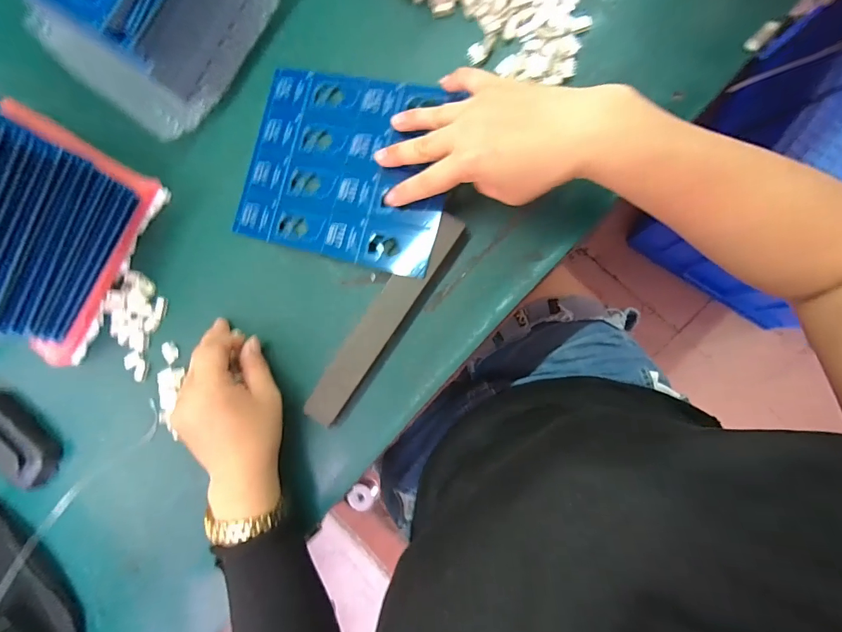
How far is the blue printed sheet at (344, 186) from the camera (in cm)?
35.5
